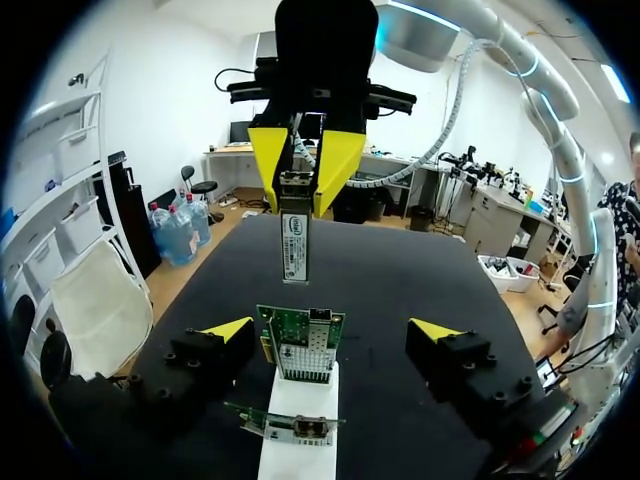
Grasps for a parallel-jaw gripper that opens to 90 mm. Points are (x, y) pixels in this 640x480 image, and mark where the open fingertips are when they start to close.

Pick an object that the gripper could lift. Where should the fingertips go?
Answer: [[246, 330], [355, 337]]

